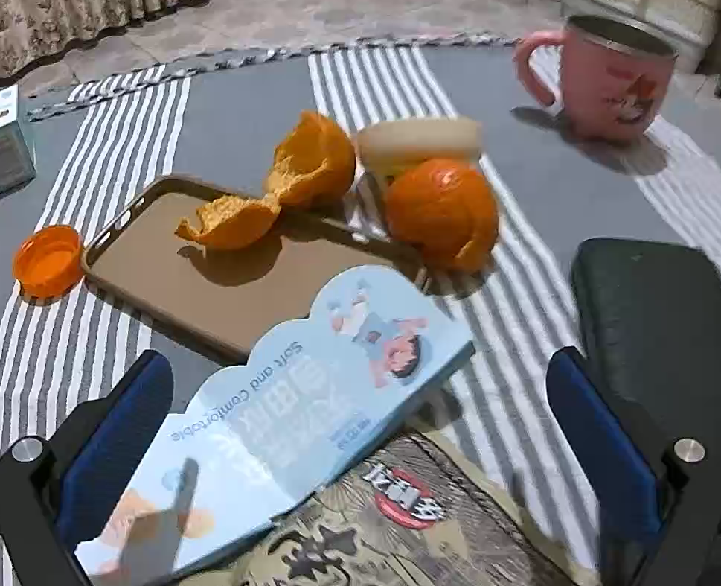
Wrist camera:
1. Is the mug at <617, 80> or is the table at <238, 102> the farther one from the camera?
It would be the table.
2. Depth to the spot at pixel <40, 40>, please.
The camera is 56.6 inches from the spot at pixel <40, 40>.
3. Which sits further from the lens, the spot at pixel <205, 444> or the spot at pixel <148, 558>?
The spot at pixel <205, 444> is further.
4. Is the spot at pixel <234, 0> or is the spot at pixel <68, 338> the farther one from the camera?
My answer is the spot at pixel <234, 0>.
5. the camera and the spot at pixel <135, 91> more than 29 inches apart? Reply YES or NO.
NO.
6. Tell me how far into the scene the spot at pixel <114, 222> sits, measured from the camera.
8.0 inches, roughly.
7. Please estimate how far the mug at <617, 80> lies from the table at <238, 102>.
Close to 9.4 inches.
